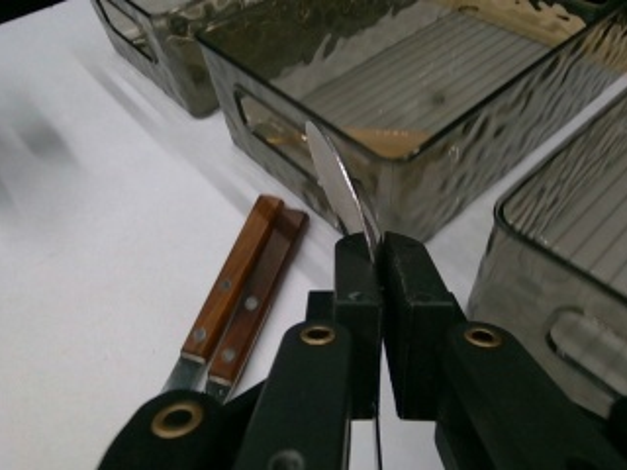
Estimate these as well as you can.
Prompt: I'd like the distance from the camera to the surface at (x=459, y=337).
Response: approx. 2.6 inches

Prompt: What distance separates the surface at (x=155, y=114) from the camera?
Response: approx. 12.8 inches

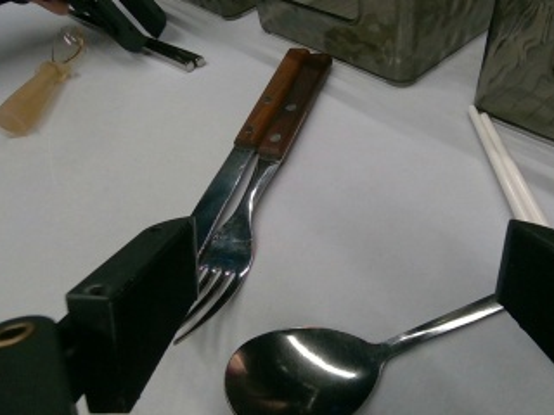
Prompt: I'd like the distance from the camera to the metal spoon @ (x=307, y=370).
Response: approx. 4.6 inches

Prompt: What distance separates the surface at (x=101, y=64) from the camera?
Response: approx. 12.7 inches

